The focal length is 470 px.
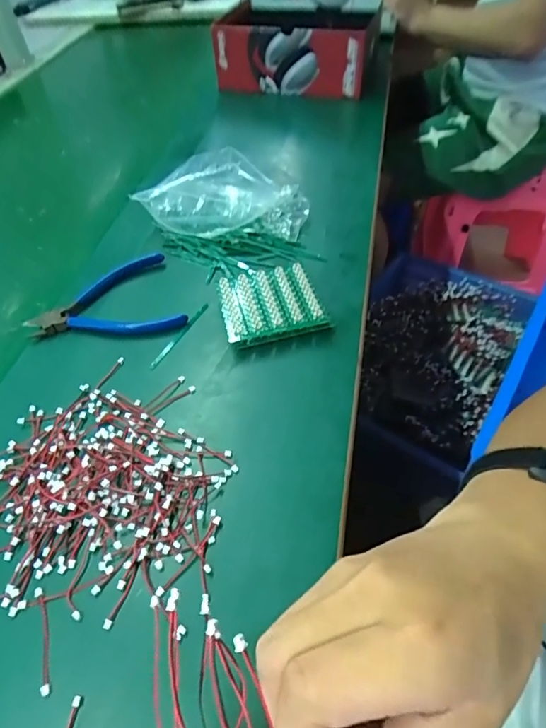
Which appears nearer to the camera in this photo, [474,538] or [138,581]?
[474,538]

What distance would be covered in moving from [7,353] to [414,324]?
699 millimetres

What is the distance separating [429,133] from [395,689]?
112.6 centimetres

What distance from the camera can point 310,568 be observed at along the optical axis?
0.971 ft

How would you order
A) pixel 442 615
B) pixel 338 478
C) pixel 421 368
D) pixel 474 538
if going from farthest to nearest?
pixel 421 368, pixel 338 478, pixel 474 538, pixel 442 615

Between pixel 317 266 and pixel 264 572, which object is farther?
pixel 317 266

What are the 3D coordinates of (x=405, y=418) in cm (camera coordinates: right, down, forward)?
(23.6, 9.8, 83.8)

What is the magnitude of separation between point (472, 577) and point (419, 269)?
3.318ft

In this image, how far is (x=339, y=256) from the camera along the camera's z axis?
1.617ft

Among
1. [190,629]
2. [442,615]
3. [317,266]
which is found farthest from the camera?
[317,266]

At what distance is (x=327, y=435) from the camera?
359mm

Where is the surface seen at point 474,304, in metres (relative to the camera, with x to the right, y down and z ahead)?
(0.406, -0.119, 0.944)

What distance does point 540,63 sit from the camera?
954 millimetres

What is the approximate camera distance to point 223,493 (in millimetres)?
327

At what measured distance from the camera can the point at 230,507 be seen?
0.321 m

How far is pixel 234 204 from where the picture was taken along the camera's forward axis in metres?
0.533

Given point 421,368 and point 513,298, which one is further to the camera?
point 513,298

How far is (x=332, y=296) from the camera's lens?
0.453 metres

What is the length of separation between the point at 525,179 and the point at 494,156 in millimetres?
118

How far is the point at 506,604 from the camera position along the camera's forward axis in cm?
16.9

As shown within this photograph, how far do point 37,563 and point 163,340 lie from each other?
0.660ft

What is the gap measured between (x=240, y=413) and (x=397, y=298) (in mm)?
714

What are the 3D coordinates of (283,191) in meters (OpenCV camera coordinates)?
(0.012, -0.198, 0.539)
